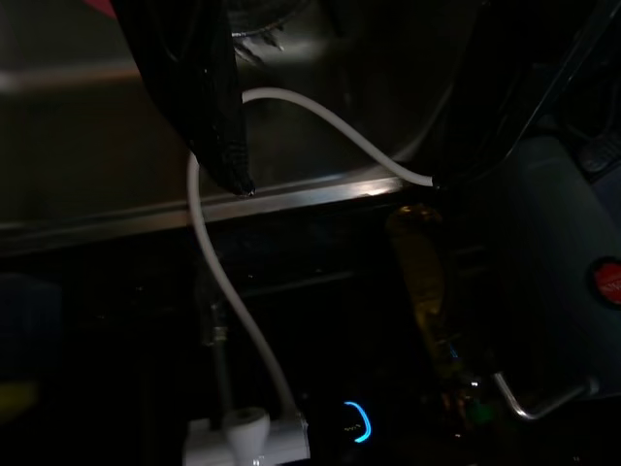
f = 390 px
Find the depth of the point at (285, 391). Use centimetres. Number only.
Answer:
32.3
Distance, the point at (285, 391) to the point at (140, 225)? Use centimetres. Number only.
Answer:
23.3
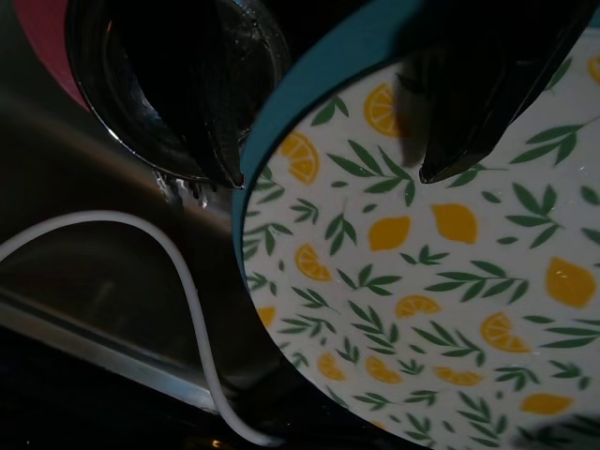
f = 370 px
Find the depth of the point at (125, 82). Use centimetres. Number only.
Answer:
29.7
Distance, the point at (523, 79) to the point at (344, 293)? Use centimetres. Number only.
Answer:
9.9
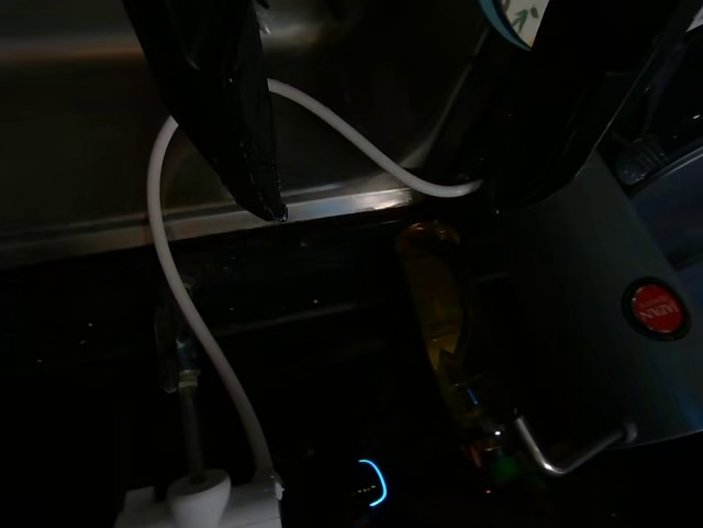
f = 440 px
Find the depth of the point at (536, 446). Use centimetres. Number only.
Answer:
24.0
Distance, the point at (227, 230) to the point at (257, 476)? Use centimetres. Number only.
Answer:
22.2
